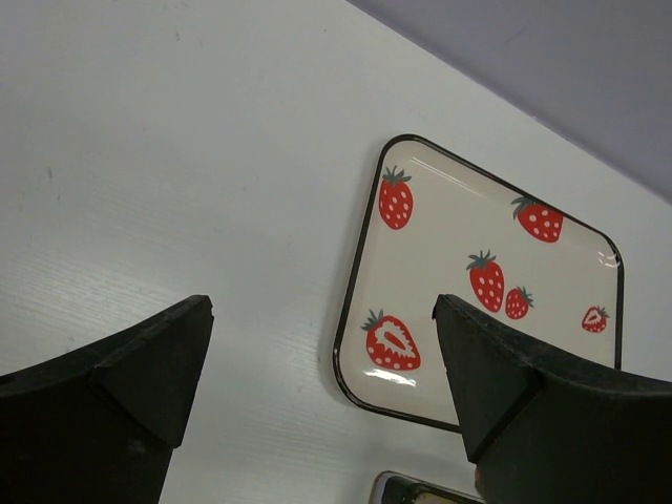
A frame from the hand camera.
How big is the gap between the gripper tips and the white strawberry-print plate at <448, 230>? Measure in centimeters. A rough figure will do.
30
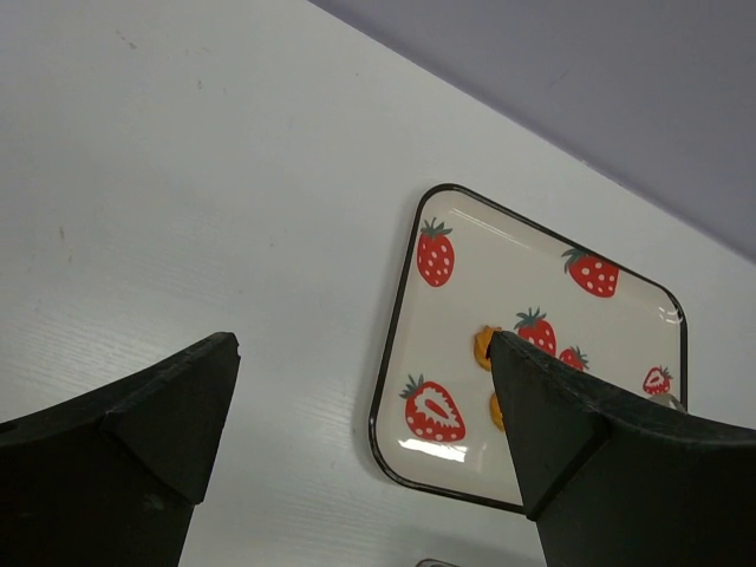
How big is the gap between the gripper tips and the white strawberry-print plate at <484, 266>? Measure in centimeters. A rough figure will do.
30
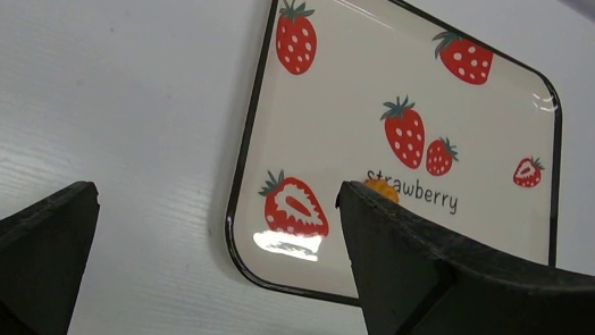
How big is the gap between the gripper tips and the white strawberry-print plate at <371, 90>? Measure in centimeters. A rough figure will do.
27
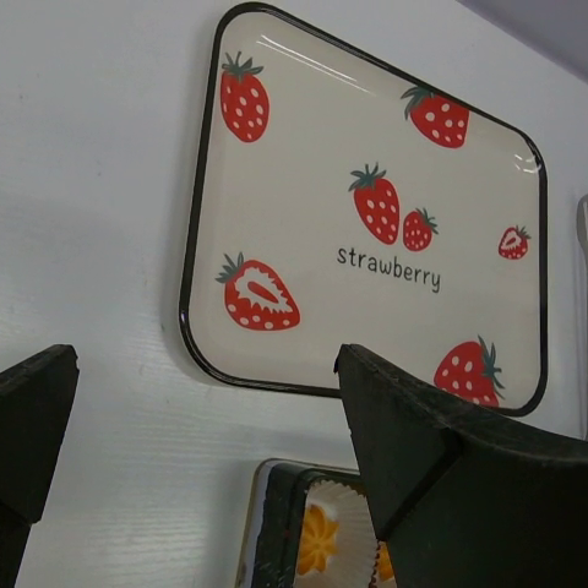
How big is the gap between the gripper tips and the tray at <370, 208>? Measure in centimeters. A rough figure will do.
27
